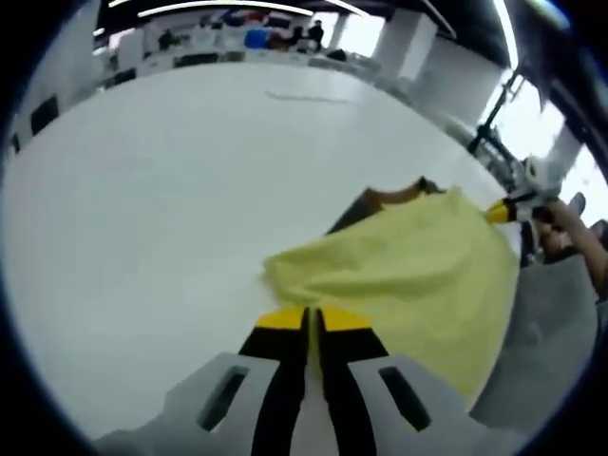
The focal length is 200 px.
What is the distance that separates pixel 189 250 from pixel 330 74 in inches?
39.33

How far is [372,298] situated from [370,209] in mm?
92

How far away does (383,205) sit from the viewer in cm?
20.5

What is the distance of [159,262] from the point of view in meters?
0.11

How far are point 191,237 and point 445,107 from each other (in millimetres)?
5074

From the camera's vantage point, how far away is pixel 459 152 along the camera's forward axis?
53.1 cm

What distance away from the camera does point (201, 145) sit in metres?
0.21

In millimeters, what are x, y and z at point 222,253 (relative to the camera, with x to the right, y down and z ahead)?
(-64, 21, 135)

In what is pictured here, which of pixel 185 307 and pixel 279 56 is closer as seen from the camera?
pixel 185 307

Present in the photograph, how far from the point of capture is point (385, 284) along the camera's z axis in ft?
0.45

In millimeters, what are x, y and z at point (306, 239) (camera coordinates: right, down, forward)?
(-4, 13, 161)

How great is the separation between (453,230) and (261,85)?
20.16 inches

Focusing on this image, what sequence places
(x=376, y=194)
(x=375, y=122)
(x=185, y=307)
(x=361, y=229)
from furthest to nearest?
(x=375, y=122)
(x=376, y=194)
(x=361, y=229)
(x=185, y=307)

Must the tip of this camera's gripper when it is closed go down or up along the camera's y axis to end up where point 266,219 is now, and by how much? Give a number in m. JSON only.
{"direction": "up", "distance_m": 0.054}

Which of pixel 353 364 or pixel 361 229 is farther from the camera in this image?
pixel 361 229

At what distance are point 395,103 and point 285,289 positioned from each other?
904 mm

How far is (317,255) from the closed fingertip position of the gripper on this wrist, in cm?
3.3

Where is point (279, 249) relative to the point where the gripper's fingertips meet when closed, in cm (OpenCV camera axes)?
(-2.1, -3.1, 2.5)

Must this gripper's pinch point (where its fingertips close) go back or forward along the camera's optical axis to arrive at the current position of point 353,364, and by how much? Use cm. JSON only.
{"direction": "back", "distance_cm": 6.4}

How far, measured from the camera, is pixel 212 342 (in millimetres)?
95

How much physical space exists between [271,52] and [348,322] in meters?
2.44

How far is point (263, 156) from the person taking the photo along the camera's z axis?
0.716 feet

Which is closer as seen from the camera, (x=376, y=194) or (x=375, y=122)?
(x=376, y=194)

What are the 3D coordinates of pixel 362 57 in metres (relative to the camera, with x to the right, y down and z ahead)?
(0.742, -2.413, 2.127)

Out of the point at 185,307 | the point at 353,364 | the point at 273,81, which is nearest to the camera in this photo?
the point at 353,364

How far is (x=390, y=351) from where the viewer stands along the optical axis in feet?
0.36

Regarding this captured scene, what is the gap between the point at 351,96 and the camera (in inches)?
21.19
